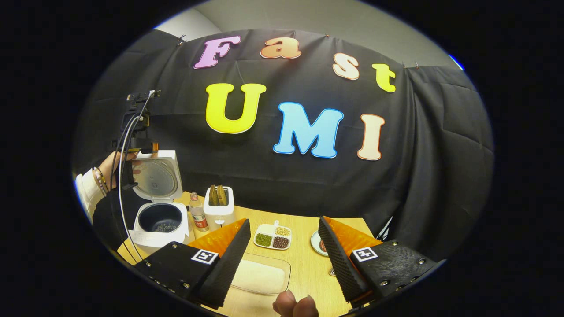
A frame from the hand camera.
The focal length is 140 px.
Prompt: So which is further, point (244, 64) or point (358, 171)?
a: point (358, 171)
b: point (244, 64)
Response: a: point (358, 171)

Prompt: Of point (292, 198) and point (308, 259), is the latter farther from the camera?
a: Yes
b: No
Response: b: No

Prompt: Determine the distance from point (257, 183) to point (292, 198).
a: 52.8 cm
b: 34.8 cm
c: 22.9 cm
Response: c: 22.9 cm

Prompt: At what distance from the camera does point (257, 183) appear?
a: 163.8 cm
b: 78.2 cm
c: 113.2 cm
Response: b: 78.2 cm

